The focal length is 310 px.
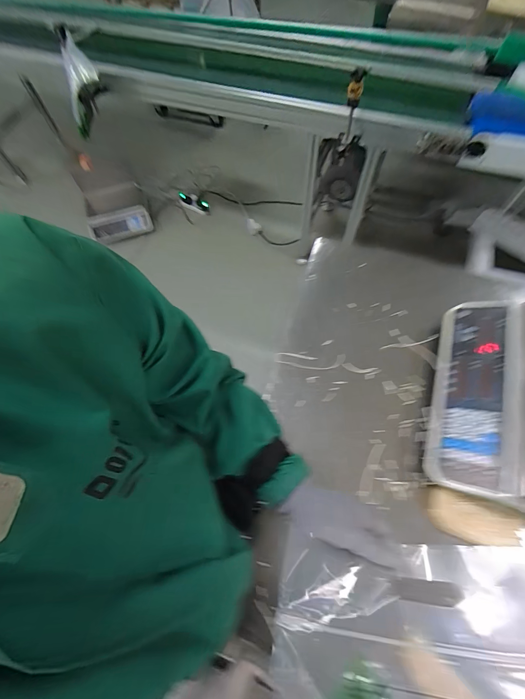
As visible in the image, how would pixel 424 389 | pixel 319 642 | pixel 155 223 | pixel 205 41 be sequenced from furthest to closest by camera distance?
1. pixel 155 223
2. pixel 205 41
3. pixel 424 389
4. pixel 319 642

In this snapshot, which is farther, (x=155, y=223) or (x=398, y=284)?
(x=155, y=223)

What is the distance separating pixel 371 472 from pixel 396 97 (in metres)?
1.164

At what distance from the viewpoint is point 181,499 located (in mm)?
289

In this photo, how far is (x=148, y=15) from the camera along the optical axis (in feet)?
3.153

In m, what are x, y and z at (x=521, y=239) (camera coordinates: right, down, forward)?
(1.129, -0.480, 1.339)

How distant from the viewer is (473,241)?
144.4 cm

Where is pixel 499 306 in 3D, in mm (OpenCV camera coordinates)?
(433, -79, 560)

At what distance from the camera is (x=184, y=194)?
1771 mm

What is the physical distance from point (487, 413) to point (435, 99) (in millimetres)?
1071

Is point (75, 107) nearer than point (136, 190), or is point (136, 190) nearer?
point (75, 107)

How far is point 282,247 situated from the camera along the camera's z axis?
5.494 feet

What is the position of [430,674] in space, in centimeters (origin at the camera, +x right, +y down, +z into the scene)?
(14.7, 28.5, 26.9)

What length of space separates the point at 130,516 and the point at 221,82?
1.323m

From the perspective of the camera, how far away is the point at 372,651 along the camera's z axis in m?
0.283

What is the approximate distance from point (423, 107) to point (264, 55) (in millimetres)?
561

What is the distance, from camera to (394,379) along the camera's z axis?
0.597 m

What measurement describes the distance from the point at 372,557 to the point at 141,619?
233 millimetres

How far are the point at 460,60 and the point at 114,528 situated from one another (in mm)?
1522

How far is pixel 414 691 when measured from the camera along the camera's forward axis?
0.261m

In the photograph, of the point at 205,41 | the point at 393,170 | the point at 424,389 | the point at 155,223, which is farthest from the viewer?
the point at 155,223

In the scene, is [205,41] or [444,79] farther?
[205,41]

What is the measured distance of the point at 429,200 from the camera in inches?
63.16
